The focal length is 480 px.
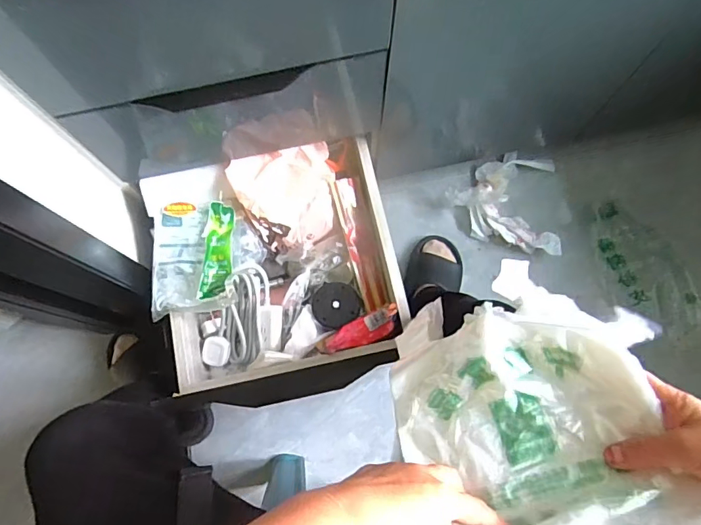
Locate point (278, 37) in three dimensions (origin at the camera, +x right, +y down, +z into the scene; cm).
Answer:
(-14.0, -44.1, 92.8)

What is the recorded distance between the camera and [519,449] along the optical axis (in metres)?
0.434

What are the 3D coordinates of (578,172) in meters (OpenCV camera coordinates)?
(0.539, -0.214, 1.142)

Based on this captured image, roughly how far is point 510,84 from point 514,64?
1.71 inches

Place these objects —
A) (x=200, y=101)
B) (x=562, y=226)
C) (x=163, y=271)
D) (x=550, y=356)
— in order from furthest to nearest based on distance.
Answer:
(x=562, y=226), (x=163, y=271), (x=200, y=101), (x=550, y=356)

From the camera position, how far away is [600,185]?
1.132 m

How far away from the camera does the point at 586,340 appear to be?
0.436m

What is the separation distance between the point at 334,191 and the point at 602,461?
0.585 m

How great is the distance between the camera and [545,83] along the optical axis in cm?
112.0

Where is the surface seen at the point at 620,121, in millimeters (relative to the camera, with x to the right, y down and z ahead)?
(616, -323, 1104)

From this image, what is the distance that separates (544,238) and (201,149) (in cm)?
73.0

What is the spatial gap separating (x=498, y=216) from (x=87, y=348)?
36.88 inches

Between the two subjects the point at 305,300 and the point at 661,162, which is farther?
the point at 661,162

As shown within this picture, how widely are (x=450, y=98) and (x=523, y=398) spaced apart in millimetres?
855

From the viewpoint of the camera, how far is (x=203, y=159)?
83.0 cm

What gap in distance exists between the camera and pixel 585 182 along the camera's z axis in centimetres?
114.3

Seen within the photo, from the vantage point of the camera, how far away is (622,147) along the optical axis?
1117 millimetres

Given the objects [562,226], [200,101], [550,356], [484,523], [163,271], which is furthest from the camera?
[562,226]

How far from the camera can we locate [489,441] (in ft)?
1.451

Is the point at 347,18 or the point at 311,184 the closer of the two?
the point at 311,184

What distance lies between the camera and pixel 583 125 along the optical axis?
1.125 metres

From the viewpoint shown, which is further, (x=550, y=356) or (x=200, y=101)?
(x=200, y=101)

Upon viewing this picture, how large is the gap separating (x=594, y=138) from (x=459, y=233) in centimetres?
39.7
